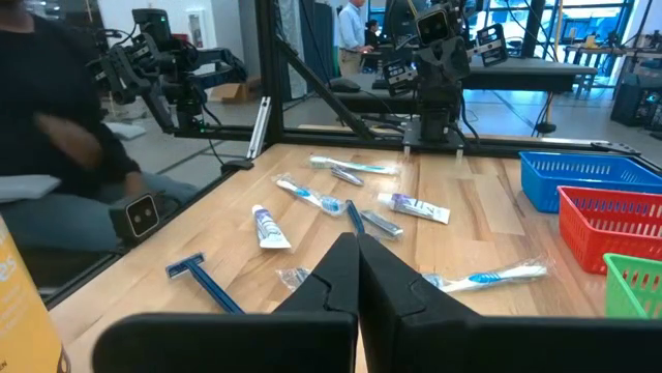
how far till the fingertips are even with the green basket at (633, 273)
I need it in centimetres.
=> That'd be 14.7 centimetres.
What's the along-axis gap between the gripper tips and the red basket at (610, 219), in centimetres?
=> About 27.3 centimetres, forward only.
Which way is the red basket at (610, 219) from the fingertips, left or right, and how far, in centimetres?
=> Should be 33.5 centimetres right.
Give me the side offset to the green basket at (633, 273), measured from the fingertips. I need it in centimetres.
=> 25.1 centimetres right to line up with the green basket at (633, 273).
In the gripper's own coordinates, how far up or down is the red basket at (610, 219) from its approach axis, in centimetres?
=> The up/down offset of the red basket at (610, 219) from the tool axis, in the gripper's frame, is 12.2 centimetres down.
